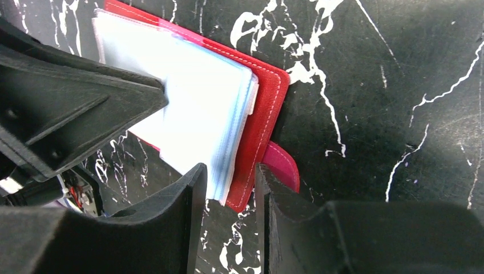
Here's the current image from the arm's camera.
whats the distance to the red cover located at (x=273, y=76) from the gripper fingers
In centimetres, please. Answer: 5.9
